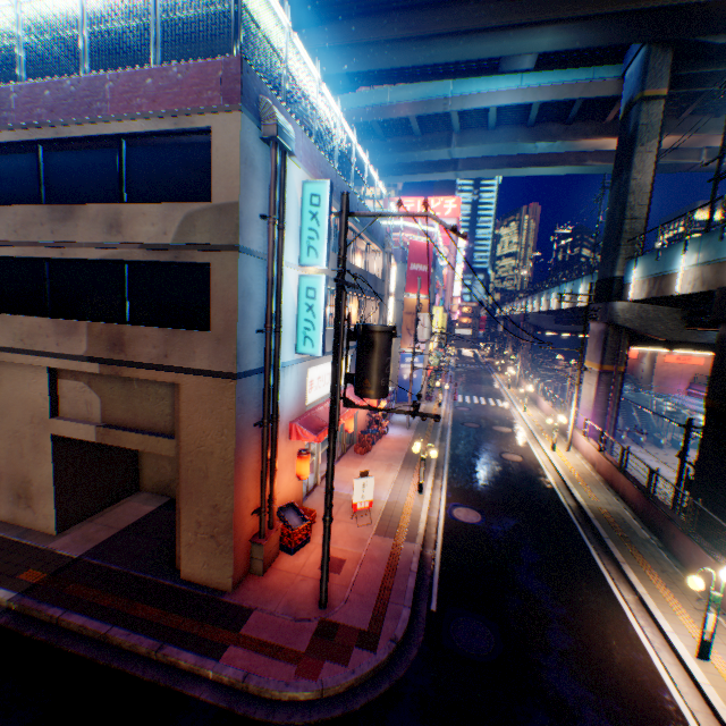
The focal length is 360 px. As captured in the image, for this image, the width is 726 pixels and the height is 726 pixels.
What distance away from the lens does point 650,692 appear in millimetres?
7770

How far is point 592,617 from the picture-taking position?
381 inches

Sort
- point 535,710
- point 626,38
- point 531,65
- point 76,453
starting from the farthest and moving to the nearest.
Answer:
1. point 531,65
2. point 626,38
3. point 76,453
4. point 535,710

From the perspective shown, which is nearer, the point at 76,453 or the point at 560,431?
the point at 76,453

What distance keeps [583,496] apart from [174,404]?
669 inches

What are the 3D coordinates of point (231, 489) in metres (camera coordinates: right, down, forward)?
(-3.30, 3.19, 9.16)

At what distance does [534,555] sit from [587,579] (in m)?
1.52

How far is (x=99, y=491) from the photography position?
1259 centimetres

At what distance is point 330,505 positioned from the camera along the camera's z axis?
882 cm

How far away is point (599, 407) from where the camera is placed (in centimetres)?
2467

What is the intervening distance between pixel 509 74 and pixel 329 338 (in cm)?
2670

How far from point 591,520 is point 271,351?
13.9 metres

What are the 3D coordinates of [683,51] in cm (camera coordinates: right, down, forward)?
(1915, -1860, 2169)

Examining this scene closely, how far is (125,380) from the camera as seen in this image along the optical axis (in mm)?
10312

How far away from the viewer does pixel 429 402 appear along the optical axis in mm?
32656

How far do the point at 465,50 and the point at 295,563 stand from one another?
29.5m

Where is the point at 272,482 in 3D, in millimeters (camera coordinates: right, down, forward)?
(-2607, 3459, 10492)

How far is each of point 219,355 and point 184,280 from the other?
8.12 feet

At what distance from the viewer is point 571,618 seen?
9.60m

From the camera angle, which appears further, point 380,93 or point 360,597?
point 380,93

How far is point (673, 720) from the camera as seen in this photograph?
285 inches

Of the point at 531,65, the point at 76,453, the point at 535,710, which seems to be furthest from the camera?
the point at 531,65

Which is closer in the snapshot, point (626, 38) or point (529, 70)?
point (626, 38)
